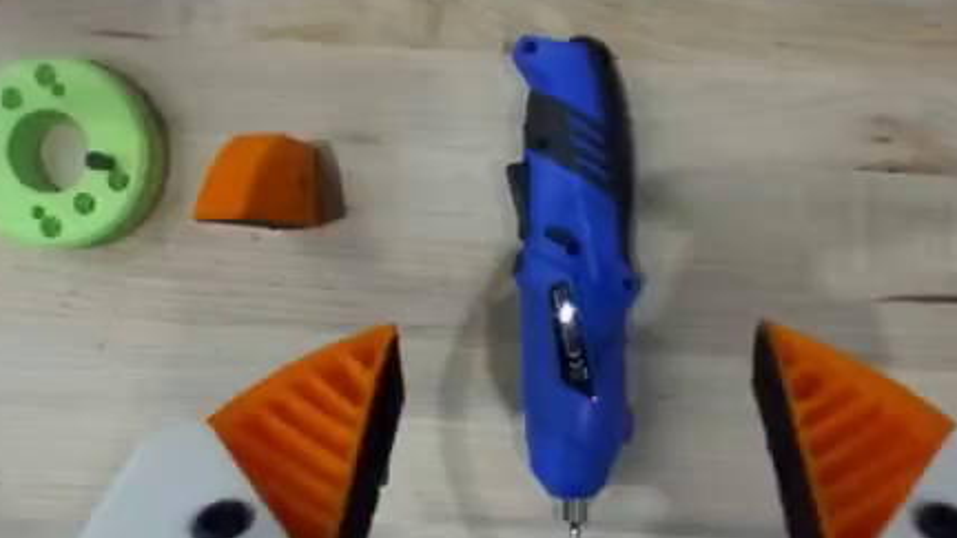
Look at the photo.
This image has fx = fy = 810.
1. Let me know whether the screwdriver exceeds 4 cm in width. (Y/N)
Y
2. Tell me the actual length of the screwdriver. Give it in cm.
approximately 20 cm
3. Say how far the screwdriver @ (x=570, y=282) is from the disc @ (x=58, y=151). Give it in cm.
approximately 26 cm
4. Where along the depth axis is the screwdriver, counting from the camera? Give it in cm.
approximately 34 cm
